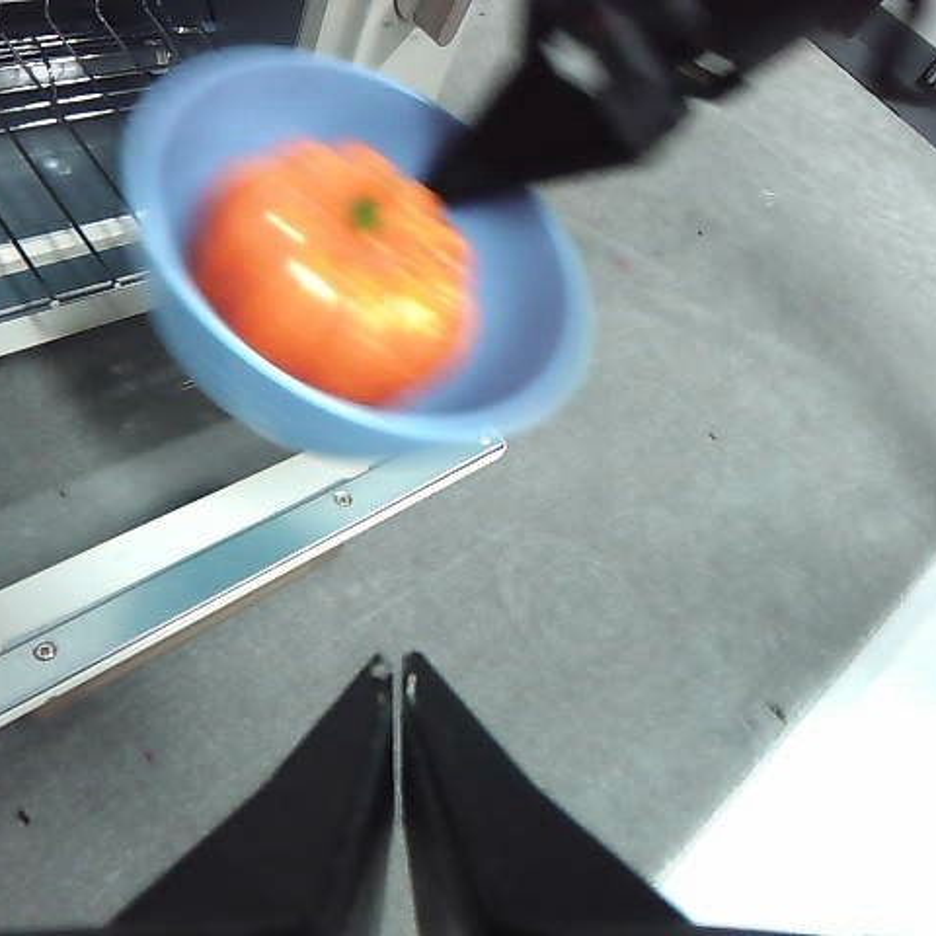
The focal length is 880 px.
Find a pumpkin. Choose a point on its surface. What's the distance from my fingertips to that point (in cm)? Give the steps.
Where the fingertips would meet: pixel (406, 682), depth ~ 12.3 cm
Pumpkin: pixel (336, 264), depth ~ 24.7 cm
Forward = object depth - fingertip depth = 24.7 - 12.3 = 12.4 cm
Right of the fingertips ~ -1.9 cm
Down from the fingertips ~ -8.7 cm
Total distance = sqrt(forward**2 + right**2 + down**2) = sqrt(12.4**2 + (-1.9)**2 + (-8.7)**2) = 15.3 cm
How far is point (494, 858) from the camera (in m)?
0.07
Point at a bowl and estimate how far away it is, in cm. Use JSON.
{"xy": [541, 371], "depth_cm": 27.1}
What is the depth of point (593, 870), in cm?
7.0
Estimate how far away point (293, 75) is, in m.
0.28
